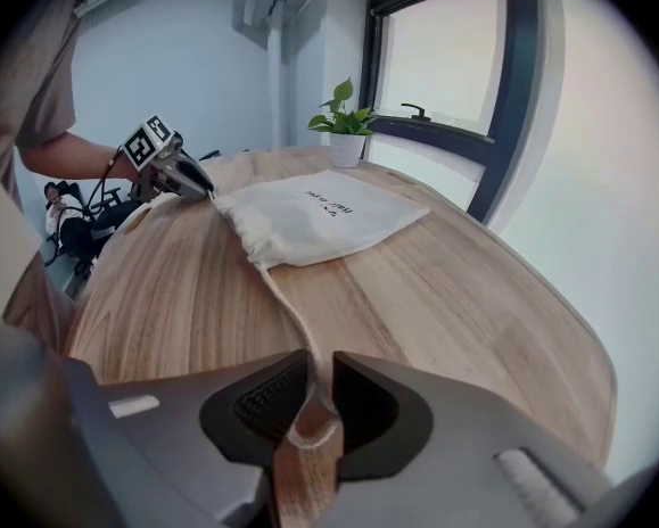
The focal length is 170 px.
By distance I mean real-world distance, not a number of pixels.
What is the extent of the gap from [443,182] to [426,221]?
0.582 m

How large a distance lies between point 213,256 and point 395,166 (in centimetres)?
99.8

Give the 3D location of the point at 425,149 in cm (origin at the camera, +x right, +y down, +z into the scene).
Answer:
(43.7, -52.9, 66.1)

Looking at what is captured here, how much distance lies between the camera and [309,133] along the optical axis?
3.480ft

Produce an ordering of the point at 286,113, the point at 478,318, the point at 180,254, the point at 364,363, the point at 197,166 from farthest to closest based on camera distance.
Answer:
1. the point at 286,113
2. the point at 197,166
3. the point at 180,254
4. the point at 478,318
5. the point at 364,363

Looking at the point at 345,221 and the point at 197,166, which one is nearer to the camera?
the point at 345,221

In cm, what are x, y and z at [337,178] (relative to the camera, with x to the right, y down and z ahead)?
(1.8, -19.7, 37.5)

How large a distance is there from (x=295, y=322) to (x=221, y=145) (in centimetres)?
193.3

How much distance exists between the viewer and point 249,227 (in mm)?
205

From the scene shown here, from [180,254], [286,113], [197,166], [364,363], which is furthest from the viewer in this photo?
[286,113]

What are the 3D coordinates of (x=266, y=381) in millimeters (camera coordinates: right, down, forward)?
(-30, 55, 69)

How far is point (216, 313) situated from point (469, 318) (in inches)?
9.04

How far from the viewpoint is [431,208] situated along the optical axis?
30.1 centimetres

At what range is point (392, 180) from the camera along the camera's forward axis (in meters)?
0.417

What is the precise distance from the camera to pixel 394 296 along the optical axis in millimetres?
152

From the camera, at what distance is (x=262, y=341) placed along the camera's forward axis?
117 mm

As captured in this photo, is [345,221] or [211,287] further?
[345,221]

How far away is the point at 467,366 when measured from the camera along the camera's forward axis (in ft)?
0.330

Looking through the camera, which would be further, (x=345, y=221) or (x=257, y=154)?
(x=257, y=154)

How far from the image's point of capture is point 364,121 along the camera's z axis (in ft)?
1.349

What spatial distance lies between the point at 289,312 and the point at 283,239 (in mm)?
90

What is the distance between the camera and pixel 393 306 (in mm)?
144

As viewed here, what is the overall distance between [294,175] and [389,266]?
1.140 feet
